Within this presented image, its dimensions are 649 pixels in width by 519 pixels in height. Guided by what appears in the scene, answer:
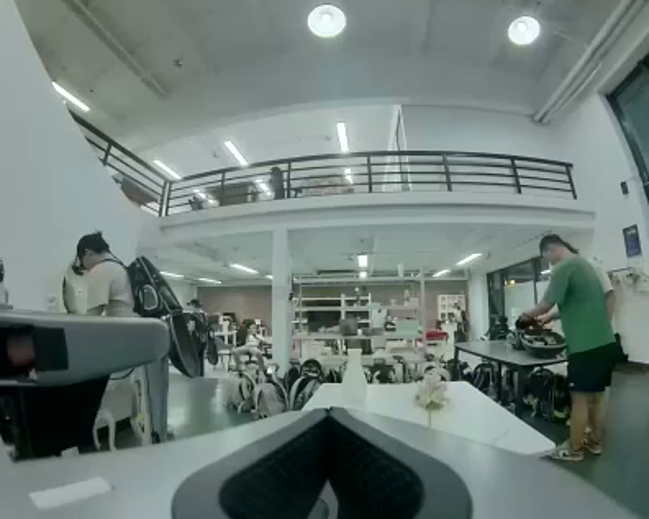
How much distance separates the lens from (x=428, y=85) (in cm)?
382.6

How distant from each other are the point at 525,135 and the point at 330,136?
432.6 cm

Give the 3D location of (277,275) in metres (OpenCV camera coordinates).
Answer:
(-0.677, 0.232, 3.539)

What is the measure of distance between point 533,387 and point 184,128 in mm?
7009

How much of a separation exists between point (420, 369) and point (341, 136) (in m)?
5.422

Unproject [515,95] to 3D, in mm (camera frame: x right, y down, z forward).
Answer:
(3546, -3237, 3566)

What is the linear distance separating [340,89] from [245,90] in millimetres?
1792

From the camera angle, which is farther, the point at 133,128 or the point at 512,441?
the point at 133,128

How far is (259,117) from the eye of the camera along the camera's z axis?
175.61 inches

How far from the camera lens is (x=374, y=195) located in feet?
11.356

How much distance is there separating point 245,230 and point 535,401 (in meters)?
4.274

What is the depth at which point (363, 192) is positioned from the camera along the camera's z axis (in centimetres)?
388.6

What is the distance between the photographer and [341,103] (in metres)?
4.185

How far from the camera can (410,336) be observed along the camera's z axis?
10.410 ft

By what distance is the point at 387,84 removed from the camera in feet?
12.874

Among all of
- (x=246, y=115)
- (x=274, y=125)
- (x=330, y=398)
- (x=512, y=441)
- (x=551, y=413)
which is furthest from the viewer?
(x=274, y=125)

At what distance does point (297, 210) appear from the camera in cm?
365.1

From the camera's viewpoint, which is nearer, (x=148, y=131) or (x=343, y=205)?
(x=343, y=205)

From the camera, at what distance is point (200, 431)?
1800mm

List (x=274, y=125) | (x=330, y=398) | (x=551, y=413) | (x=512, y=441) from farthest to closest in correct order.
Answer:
(x=274, y=125) > (x=551, y=413) > (x=330, y=398) > (x=512, y=441)

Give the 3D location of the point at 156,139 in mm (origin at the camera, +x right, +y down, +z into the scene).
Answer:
(-3706, -2716, 4727)

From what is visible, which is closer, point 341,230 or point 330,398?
point 330,398

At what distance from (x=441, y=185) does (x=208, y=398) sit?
4.570 meters
